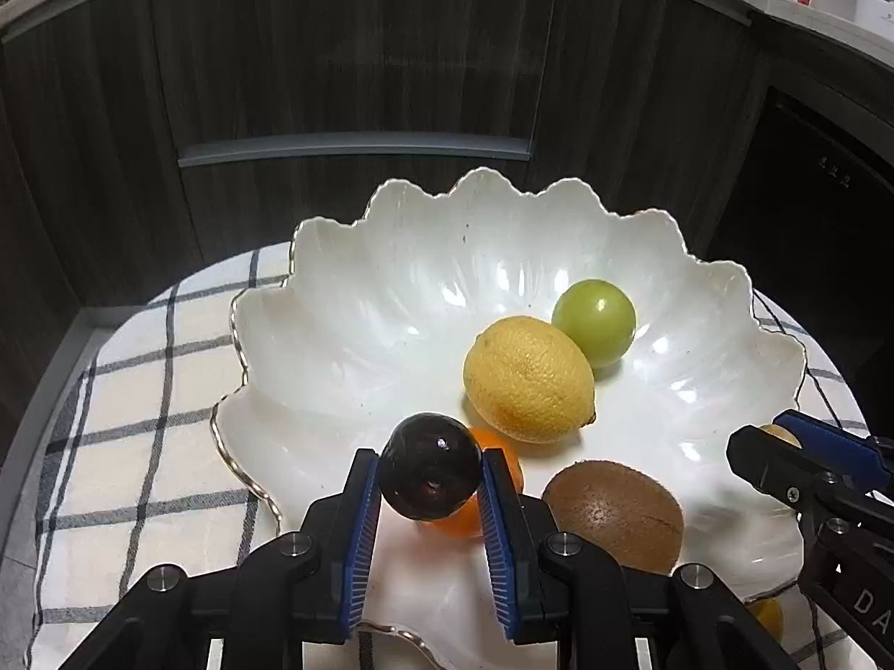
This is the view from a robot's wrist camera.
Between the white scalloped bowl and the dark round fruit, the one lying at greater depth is the white scalloped bowl.
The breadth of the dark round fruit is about 2.7 centimetres.
